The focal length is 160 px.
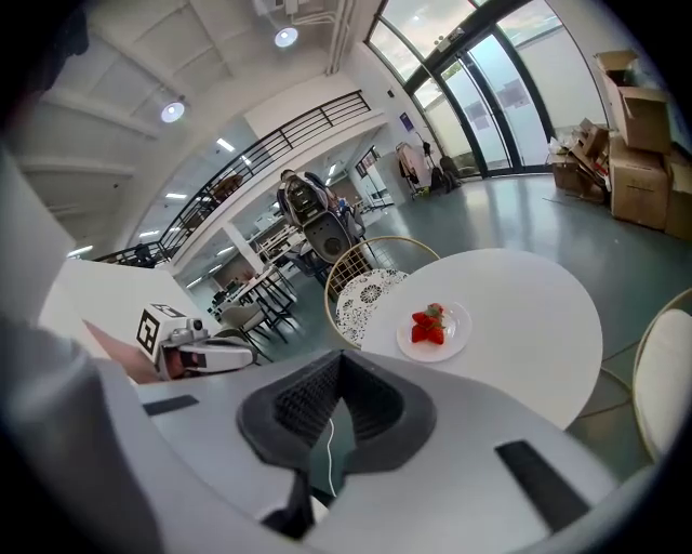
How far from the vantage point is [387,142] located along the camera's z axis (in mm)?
3725

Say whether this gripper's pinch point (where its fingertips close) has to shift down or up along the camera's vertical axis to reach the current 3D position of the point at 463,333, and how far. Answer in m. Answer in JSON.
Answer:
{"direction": "down", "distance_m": 0.060}

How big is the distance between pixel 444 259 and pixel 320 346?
1391mm

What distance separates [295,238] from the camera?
431.7 centimetres

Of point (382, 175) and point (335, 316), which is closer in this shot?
point (335, 316)

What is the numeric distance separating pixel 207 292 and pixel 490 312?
5.950 metres

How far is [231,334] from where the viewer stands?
4.892 ft

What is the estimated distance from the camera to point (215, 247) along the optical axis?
13.415ft

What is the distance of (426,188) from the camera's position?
11.735ft

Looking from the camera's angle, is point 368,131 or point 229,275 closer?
point 368,131

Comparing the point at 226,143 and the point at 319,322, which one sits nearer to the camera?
the point at 319,322

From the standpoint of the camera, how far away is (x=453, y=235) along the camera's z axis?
198.2 cm

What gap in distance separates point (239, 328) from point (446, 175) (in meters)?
4.681

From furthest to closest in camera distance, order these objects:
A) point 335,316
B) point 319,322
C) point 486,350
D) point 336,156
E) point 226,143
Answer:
point 336,156
point 226,143
point 319,322
point 335,316
point 486,350

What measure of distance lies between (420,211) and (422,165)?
133.0 centimetres

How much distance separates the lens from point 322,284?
215.5 centimetres

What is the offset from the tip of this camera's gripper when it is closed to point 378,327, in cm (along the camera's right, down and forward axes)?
(9.3, 8.4, 29.5)

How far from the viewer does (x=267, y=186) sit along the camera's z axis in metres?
3.691

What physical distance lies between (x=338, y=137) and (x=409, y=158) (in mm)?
1886

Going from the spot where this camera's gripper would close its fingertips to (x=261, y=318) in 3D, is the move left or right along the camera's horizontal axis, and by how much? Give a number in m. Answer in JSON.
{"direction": "left", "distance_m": 0.975}

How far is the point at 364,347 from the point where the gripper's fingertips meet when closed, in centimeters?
29.4

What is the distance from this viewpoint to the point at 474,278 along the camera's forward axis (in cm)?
33.9

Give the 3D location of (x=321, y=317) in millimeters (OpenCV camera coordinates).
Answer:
(-287, 532, 1938)

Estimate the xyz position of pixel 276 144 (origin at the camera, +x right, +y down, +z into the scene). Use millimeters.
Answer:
(-1768, -3322, 3363)

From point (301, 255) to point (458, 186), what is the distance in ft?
12.557

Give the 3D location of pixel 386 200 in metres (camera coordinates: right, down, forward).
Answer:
(1.284, -2.276, 4.750)

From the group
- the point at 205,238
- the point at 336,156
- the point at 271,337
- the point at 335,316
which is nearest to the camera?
the point at 335,316
